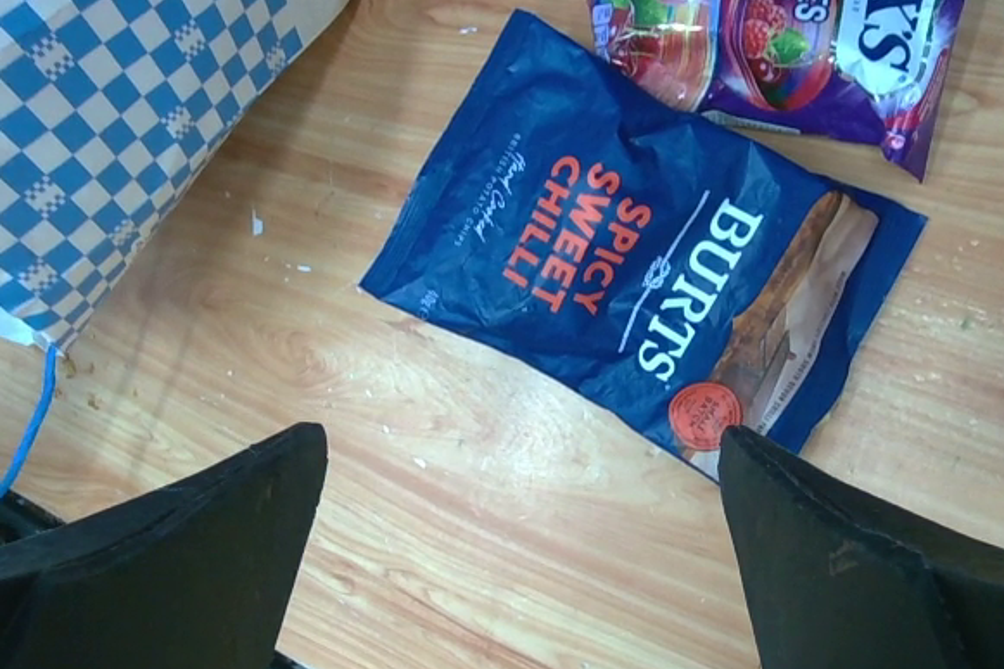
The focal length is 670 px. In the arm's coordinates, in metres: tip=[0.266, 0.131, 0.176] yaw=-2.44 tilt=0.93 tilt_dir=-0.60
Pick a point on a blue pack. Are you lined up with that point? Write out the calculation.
Blue pack: at (640, 315)
Spot straight below the gripper: (646, 406)
Gap right in the image ≈ 0.000 m
Gap up in the image ≈ 0.038 m
Image right, in the arm's axes = (cos(yaw), sin(yaw)) = (cos(-2.44), sin(-2.44)) = (-0.764, -0.645)
Image up, in the arm's axes = (-sin(yaw), cos(yaw)) = (0.645, -0.764)
Move = gap right × image right + gap up × image up = 0.000 × (-0.764, -0.645) + 0.038 × (0.645, -0.764) = (0.025, -0.029) m
Goal = tip + move = (0.266, 0.131) + (0.025, -0.029) = (0.291, 0.102) m
Length of the move = √(0.025² + (-0.029)²) = 0.038 m
Lined up (within 0.02 m)? 0.038 ≥ 0.02, so no
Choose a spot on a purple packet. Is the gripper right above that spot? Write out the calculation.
Purple packet: at (830, 33)
Spot straight below the gripper: (646, 406)
Gap right in the image ≈ 0.073 m
Gap up in the image ≈ 0.139 m
Image right, in the arm's axes = (cos(yaw), sin(yaw)) = (cos(-2.44), sin(-2.44)) = (-0.764, -0.645)
Image up, in the arm's axes = (-sin(yaw), cos(yaw)) = (0.645, -0.764)
Move = gap right × image right + gap up × image up = 0.073 × (-0.764, -0.645) + 0.139 × (0.645, -0.764) = (0.034, -0.153) m
Goal = tip + move = (0.266, 0.131) + (0.034, -0.153) = (0.300, -0.022) m
Length of the move = √(0.034² + (-0.153)²) = 0.157 m
Lined up (within 0.02 m)? 0.157 ≥ 0.02, so no
